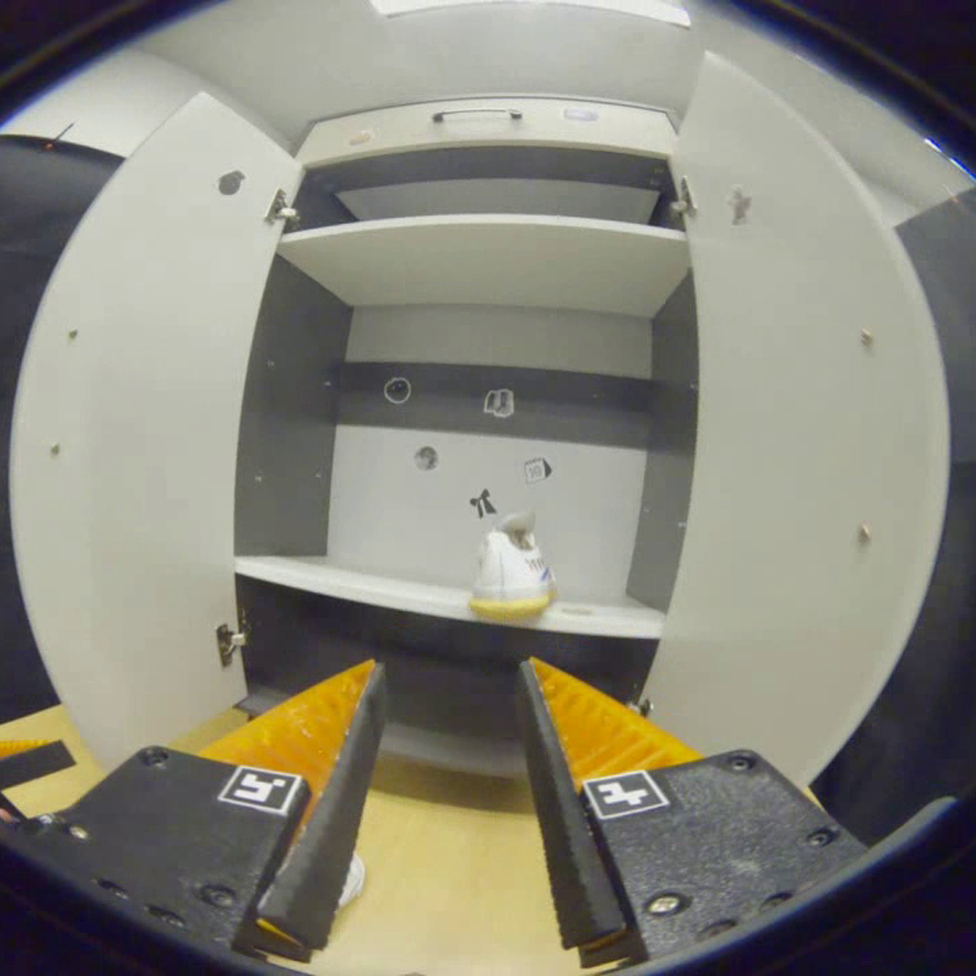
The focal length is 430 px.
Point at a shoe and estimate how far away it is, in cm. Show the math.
Pixel: (518, 584)
Edge pixels: (479, 565), (546, 565)
Apparent span = 546 - 479 = 67 px
True span ≈ 6.2 cm
Distance from the camera = focal length * true span / apparent span = 430 * 6.2 / 67 = 39.8 cm
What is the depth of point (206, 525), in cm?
37.5
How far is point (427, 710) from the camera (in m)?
0.49
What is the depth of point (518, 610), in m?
0.37
